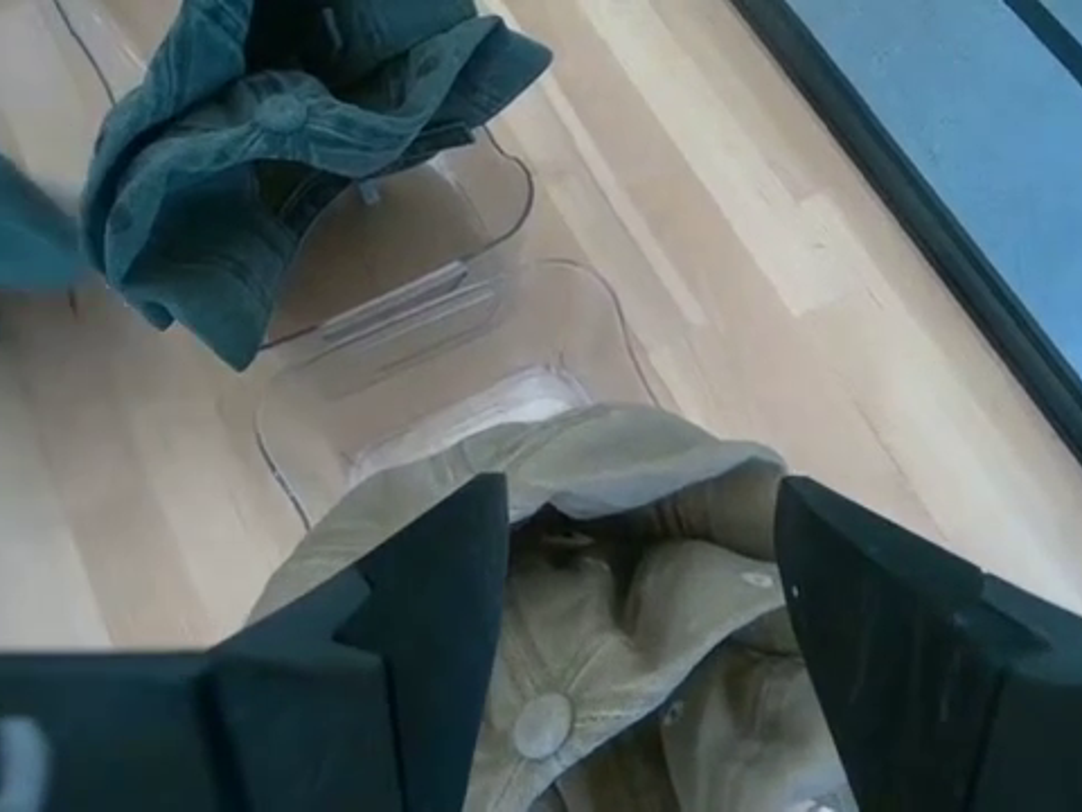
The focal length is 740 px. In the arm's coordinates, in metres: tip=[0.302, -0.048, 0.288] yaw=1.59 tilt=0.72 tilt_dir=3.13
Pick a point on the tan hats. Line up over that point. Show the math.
Tan hats: pixel (598, 675)
Spot straight below the gripper: (606, 600)
Offset right in the image: about -0.003 m
Offset up in the image: about -0.020 m
Image right, in the arm's axes = (cos(yaw), sin(yaw)) = (cos(1.59), sin(1.59)) = (-0.019, 1.000)
Image up, in the arm's axes = (-sin(yaw), cos(yaw)) = (-1.000, -0.019)
Move = offset right * image right + offset up * image up = -0.003 * (-0.019, 1.000) + (-0.020) * (-1.000, -0.019) = (0.020, -0.003) m
Target = tip + move = (0.302, -0.048) + (0.020, -0.003) = (0.322, -0.051) m
Length of the move = sqrt(0.020^2 + (-0.003)^2) = 0.02022 m
Lined up before the move (within 0.02 m)? 0.02022 >= 0.02, so no
